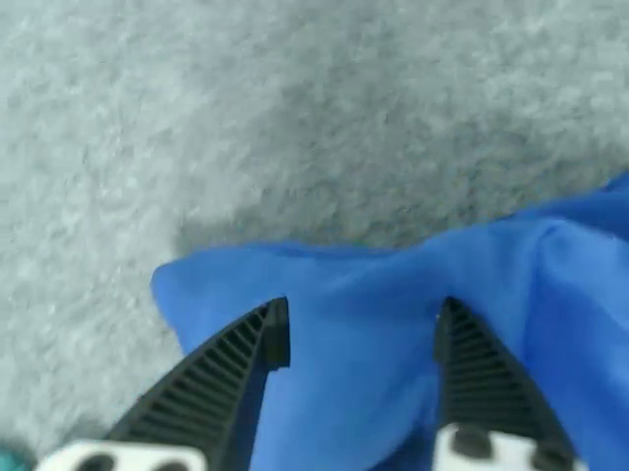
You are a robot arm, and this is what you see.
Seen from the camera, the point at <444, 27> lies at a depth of 0.18 m.
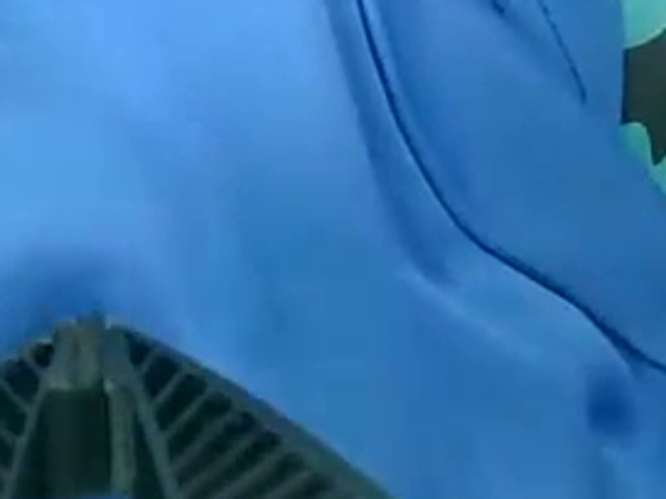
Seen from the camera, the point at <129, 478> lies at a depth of 0.12 m.
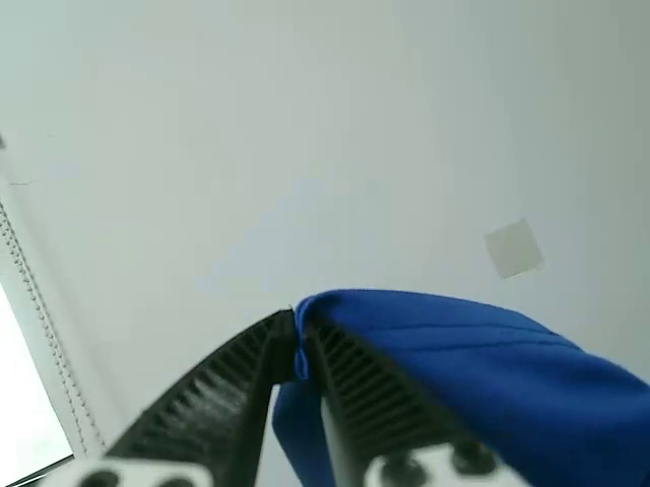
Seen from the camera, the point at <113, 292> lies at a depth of 0.50 m.
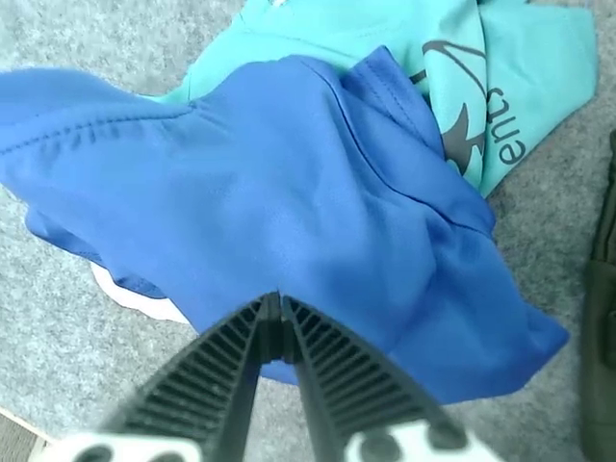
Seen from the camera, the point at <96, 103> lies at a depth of 0.15 m.
